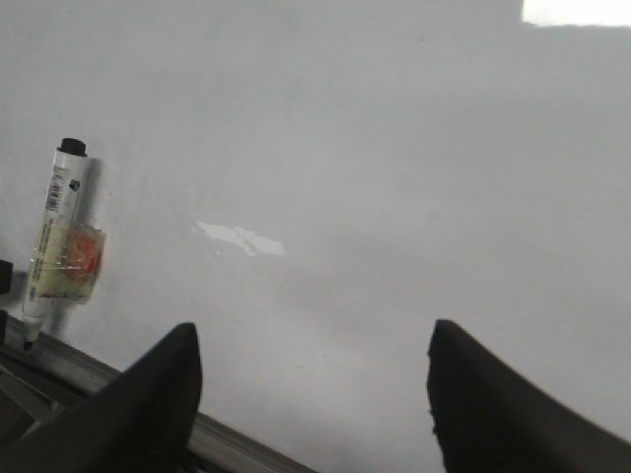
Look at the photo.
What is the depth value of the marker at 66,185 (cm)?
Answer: ~28.5 cm
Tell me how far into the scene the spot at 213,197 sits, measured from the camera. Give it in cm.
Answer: ~26.3 cm
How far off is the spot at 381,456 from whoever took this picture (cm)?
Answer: ~22.1 cm
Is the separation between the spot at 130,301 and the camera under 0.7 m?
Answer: yes
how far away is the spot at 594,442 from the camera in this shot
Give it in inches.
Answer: ~2.7 in
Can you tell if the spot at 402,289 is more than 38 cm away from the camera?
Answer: no
